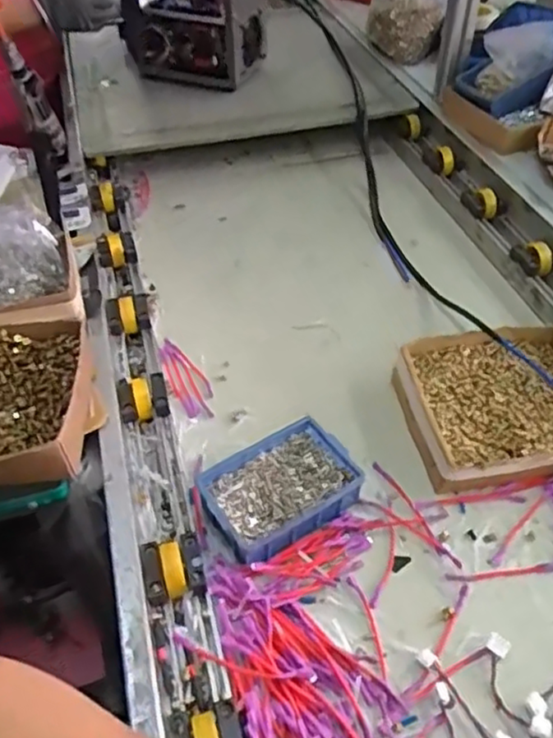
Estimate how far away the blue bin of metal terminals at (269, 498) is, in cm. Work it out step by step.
Opposite edges: (216, 527), (345, 448)
Real size ≈ 15.2 cm
Apparent size = √((345 - 216)² + (527 - 448)²) = 151 px
Focal length ≈ 650 px
Depth = focal length × real size / apparent size = 650 × 15.2 / 151 = 65.4 cm
